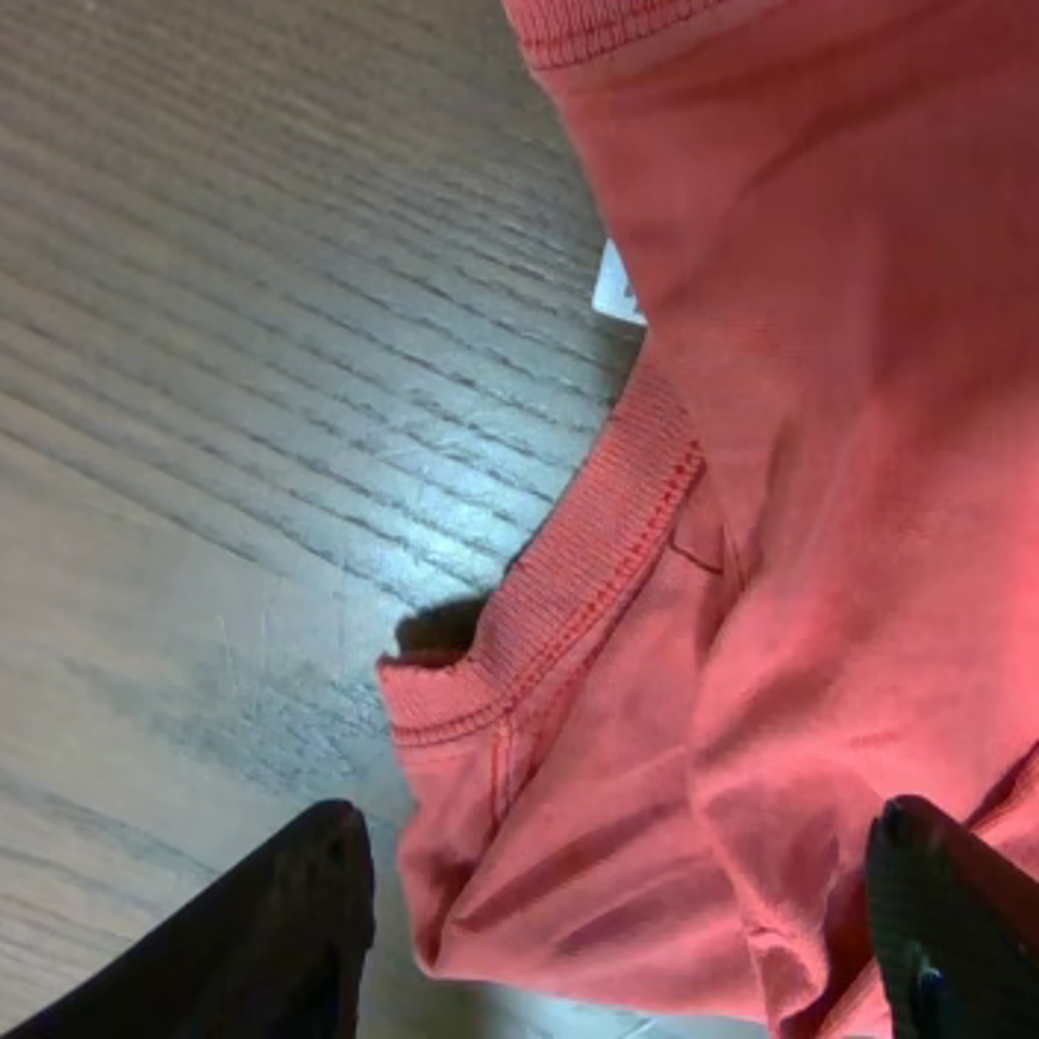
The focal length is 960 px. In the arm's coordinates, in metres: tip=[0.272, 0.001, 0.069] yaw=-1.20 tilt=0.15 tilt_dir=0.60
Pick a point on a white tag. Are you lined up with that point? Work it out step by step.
White tag: at (610, 301)
Where the gripper would land: (633, 568)
Error right in the image ≈ -0.005 m
Error up in the image ≈ 0.046 m
Image right, in the arm's axes = (cos(yaw), sin(yaw)) = (cos(-1.20), sin(-1.20)) = (0.362, -0.932)
Image up, in the arm's axes = (-sin(yaw), cos(yaw)) = (0.932, 0.362)
Move = error right × image right + error up × image up = -0.005 × (0.362, -0.932) + 0.046 × (0.932, 0.362) = (0.041, 0.021) m
Goal = tip + move = (0.272, 0.001) + (0.041, 0.021) = (0.313, 0.022) m
Length of the move = √(0.041² + 0.021²) = 0.046 m
Lined up (within 0.02 m)? 0.046 ≥ 0.02, so no
